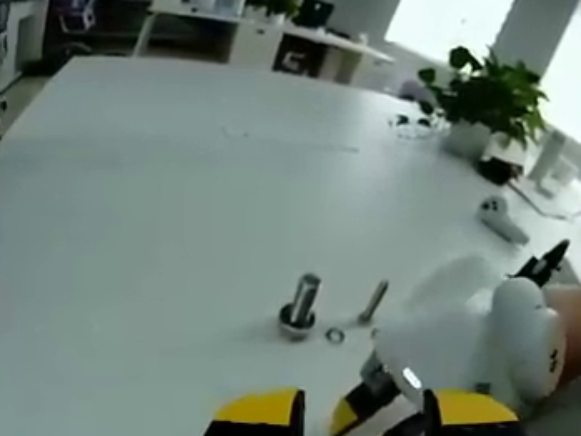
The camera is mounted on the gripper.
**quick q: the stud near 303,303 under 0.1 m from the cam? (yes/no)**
No.

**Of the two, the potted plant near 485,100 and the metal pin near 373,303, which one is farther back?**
The potted plant.

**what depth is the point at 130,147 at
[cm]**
54.1 cm.

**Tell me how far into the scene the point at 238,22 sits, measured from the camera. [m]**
2.656 m.

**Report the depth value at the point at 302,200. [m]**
0.535 m.

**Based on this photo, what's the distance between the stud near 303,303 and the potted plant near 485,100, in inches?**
35.2 in.

